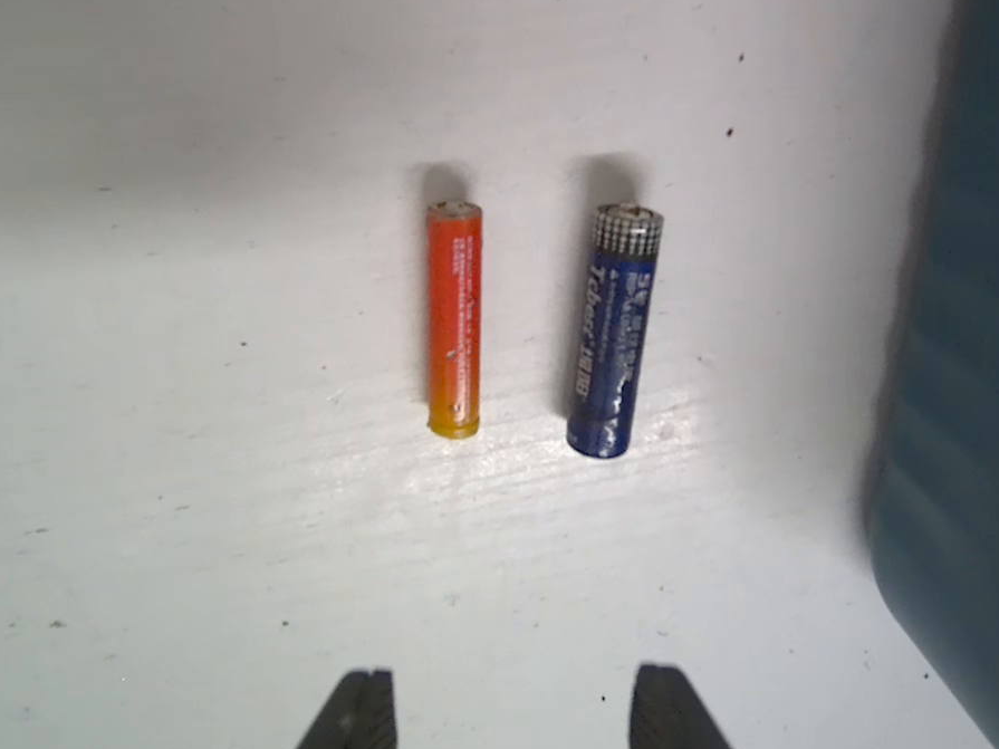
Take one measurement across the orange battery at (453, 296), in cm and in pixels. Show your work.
Real span ≈ 4.4 cm
Edges: (451, 438), (455, 200)
Apparent span = √((455 - 451)² + (438 - 200)²) = 238 px
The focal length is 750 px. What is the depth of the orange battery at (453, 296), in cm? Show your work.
Depth = focal length × real span / apparent span = 750 × 4.4 / 238 = 13.9 cm
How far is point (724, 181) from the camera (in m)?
0.152
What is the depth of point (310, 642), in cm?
16.5
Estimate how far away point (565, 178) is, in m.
0.144
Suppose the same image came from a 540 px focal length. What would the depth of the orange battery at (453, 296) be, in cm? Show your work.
Depth = focal length × real span / apparent span = 540 × 4.4 / 238 = 10.0 cm
